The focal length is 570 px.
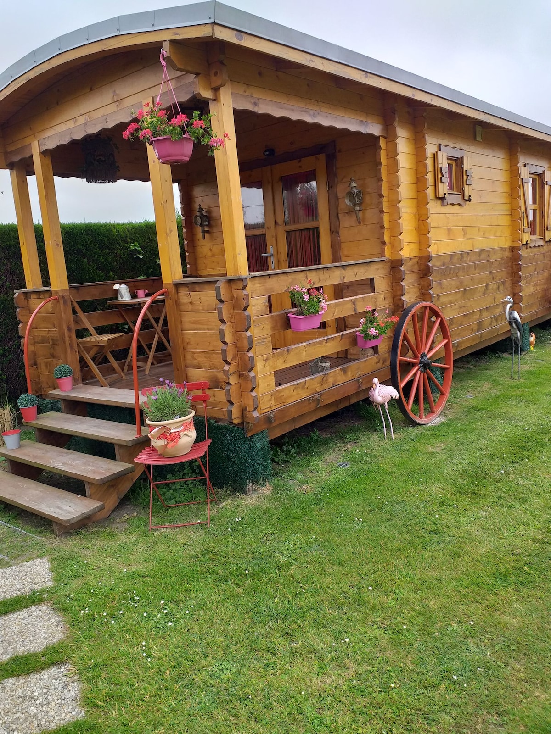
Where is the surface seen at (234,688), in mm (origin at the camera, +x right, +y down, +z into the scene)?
(-168, 1319, 2346)

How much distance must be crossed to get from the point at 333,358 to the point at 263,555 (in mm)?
3320

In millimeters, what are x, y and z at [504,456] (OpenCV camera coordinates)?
(1821, 714, 4555)

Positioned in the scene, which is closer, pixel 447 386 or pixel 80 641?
pixel 80 641

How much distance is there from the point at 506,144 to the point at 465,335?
321 centimetres

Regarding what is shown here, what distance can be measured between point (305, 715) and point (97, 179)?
534 centimetres

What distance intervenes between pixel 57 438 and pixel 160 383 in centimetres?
104

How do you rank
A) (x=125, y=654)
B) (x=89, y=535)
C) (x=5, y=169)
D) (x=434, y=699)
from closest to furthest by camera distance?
(x=434, y=699) → (x=125, y=654) → (x=89, y=535) → (x=5, y=169)

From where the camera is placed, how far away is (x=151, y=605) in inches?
116

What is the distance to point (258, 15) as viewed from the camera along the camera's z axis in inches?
148

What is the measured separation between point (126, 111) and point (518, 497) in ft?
13.1

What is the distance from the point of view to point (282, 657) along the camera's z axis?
251cm

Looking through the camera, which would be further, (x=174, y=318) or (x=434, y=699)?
(x=174, y=318)

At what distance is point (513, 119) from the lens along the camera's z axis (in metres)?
7.61

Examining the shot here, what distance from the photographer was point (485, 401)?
243 inches

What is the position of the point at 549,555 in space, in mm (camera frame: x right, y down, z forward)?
(1501, 1033, 3139)

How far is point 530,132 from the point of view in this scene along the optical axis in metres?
8.12

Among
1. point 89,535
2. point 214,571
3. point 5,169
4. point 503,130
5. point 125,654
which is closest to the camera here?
point 125,654

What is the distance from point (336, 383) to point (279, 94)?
241 centimetres

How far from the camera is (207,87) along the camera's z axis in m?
3.91

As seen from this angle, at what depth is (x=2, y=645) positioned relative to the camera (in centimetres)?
273

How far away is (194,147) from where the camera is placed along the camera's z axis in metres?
6.78

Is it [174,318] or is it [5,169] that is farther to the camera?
[5,169]
